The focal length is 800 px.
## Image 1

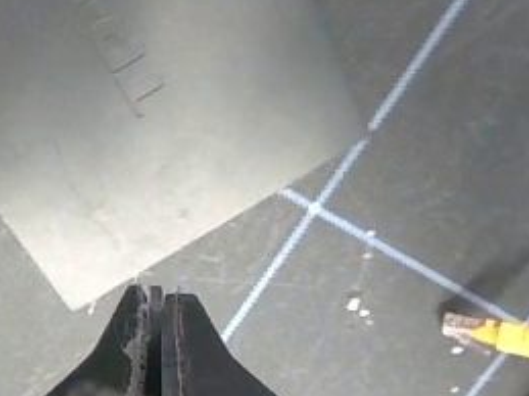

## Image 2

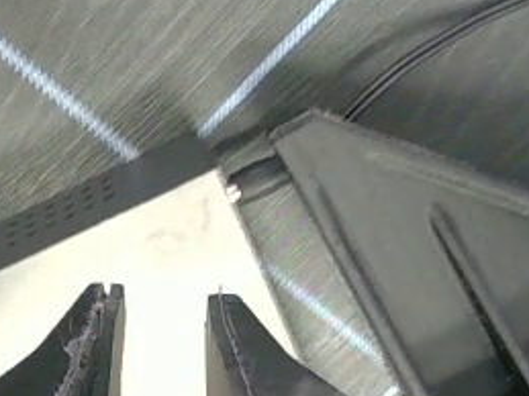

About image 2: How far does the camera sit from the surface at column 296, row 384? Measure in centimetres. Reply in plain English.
I'd say 9.6 centimetres.

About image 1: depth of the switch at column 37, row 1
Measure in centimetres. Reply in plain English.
The depth is 18.9 centimetres.

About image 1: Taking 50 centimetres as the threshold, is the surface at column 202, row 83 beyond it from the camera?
no

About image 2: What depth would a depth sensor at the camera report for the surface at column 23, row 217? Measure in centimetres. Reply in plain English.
19.1 centimetres.

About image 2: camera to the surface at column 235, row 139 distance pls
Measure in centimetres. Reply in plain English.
The surface at column 235, row 139 sits about 20.3 centimetres away.

